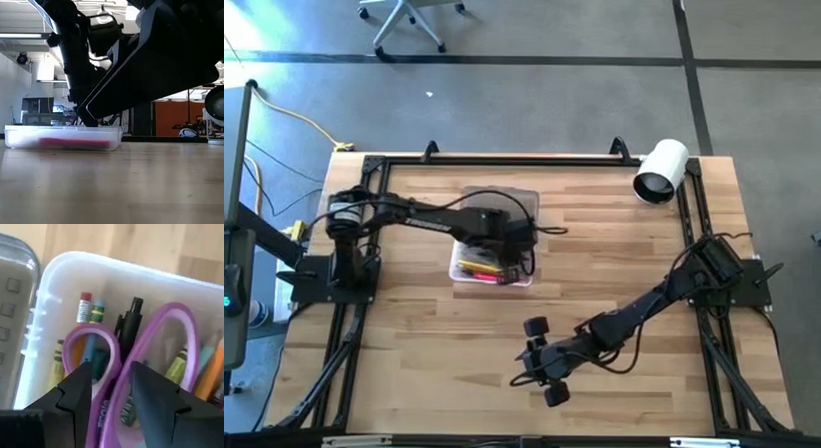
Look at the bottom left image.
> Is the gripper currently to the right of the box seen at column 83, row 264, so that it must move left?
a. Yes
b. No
a
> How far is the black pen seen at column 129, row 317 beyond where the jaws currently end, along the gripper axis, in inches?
0.8 inches.
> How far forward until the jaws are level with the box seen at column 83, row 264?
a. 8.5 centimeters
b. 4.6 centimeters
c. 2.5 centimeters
b
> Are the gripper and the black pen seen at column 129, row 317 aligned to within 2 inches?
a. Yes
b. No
a
